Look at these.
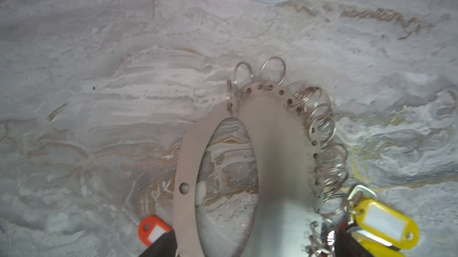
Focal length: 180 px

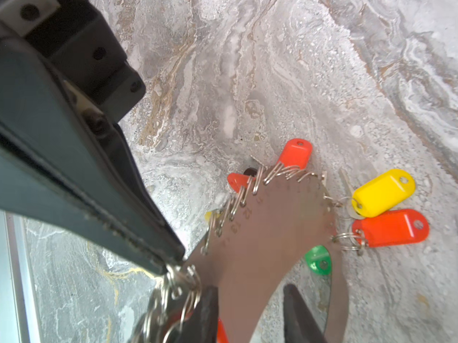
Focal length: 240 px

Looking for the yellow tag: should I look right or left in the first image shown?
Right.
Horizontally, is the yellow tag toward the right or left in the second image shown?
Right.
